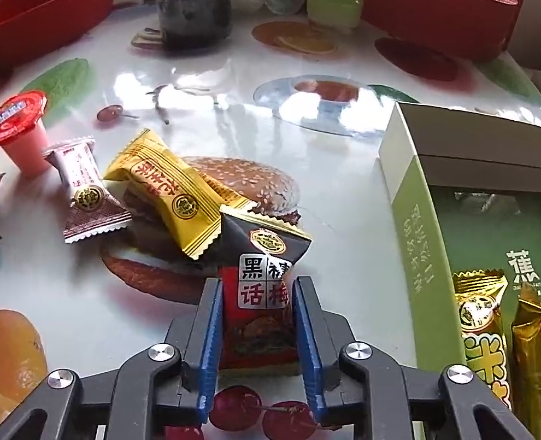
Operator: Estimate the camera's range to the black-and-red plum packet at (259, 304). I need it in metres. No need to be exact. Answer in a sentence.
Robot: The black-and-red plum packet at (259, 304) lies at roughly 0.11 m from the camera.
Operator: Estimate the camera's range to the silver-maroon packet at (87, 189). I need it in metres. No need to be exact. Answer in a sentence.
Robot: The silver-maroon packet at (87, 189) lies at roughly 0.14 m from the camera.
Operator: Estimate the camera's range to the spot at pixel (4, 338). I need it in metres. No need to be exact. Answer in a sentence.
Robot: The spot at pixel (4, 338) lies at roughly 0.11 m from the camera.
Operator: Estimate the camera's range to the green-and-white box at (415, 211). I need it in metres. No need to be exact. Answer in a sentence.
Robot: The green-and-white box at (415, 211) lies at roughly 0.13 m from the camera.
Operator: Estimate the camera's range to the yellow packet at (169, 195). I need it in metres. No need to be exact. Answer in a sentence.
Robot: The yellow packet at (169, 195) lies at roughly 0.14 m from the camera.
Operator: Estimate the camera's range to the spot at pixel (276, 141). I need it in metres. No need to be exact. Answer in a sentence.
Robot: The spot at pixel (276, 141) lies at roughly 0.19 m from the camera.
